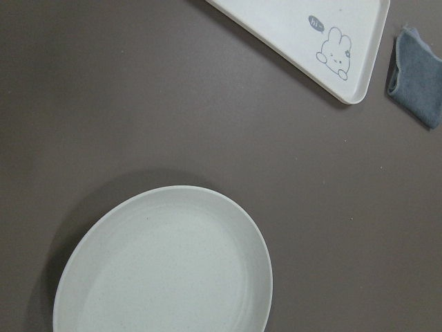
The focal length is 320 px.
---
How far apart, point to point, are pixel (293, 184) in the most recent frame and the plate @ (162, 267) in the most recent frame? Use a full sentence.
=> The distance from pixel (293, 184) in the most recent frame to the plate @ (162, 267) in the most recent frame is 192 millimeters.
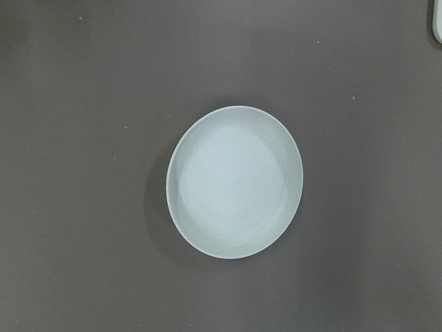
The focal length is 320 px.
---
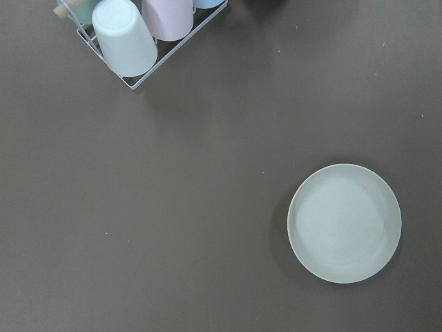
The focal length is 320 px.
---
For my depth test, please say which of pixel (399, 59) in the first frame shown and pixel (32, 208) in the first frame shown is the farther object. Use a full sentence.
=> In terms of distance to the camera, between pixel (399, 59) in the first frame shown and pixel (32, 208) in the first frame shown the larger belongs to pixel (399, 59) in the first frame shown.
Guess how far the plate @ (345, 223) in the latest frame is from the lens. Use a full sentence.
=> The z-distance from the camera to the plate @ (345, 223) in the latest frame is 559 millimeters.
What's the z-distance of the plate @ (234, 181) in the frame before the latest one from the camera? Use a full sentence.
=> From the lens, the plate @ (234, 181) in the frame before the latest one is about 442 millimeters away.
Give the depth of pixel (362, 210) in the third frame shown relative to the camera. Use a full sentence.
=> The camera sees pixel (362, 210) in the third frame shown at a depth of 563 millimeters.
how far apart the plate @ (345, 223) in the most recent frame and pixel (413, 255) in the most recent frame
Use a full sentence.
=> The 3D distance between the plate @ (345, 223) in the most recent frame and pixel (413, 255) in the most recent frame comes to 141 millimeters.
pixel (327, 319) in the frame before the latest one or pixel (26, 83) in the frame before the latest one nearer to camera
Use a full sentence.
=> Looking at pixel (327, 319) in the frame before the latest one and pixel (26, 83) in the frame before the latest one, what sits nearer the lens is pixel (26, 83) in the frame before the latest one.
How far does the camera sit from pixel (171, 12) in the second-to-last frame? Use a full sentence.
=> Relative to the camera, pixel (171, 12) in the second-to-last frame sits at a depth of 392 millimeters.
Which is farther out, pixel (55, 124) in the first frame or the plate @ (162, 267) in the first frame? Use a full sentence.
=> Looking at pixel (55, 124) in the first frame and the plate @ (162, 267) in the first frame, the one further back is the plate @ (162, 267) in the first frame.
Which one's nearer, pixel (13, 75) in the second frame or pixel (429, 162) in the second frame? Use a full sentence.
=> Between pixel (13, 75) in the second frame and pixel (429, 162) in the second frame, the lens is nearest to pixel (13, 75) in the second frame.
